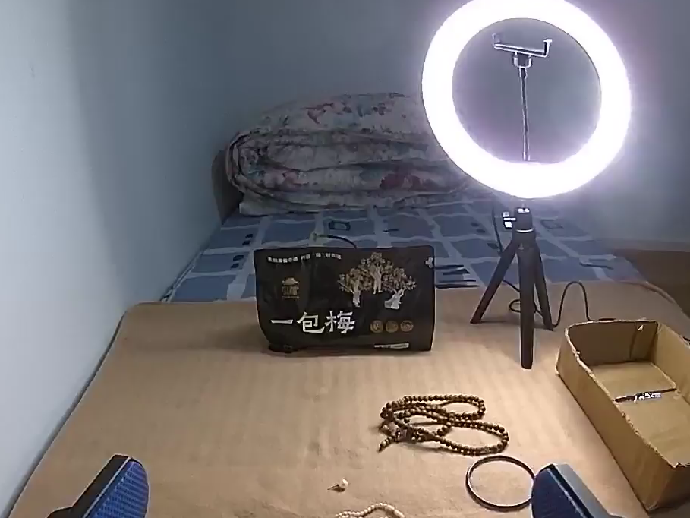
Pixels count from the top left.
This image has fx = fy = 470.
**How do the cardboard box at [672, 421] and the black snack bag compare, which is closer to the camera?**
cardboard box

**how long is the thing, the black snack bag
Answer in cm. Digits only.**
23.4

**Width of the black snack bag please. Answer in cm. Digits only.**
13.1

